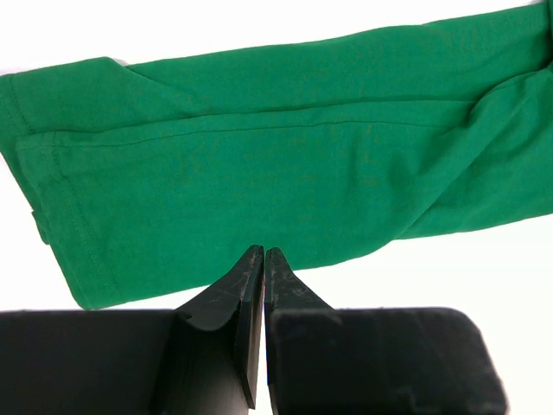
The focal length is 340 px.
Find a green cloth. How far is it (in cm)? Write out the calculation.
Pixel: (325, 150)
Opposite edges: (268, 45), (310, 267)
Apparent size = √((310 − 268)² + (267 − 45)²) = 226 px
True size ≈ 16.1 cm
Depth = focal length × true size / apparent size = 340 × 16.1 / 226 = 24.2 cm
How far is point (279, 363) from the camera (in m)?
0.032
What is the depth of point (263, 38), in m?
0.216
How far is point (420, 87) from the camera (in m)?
0.235
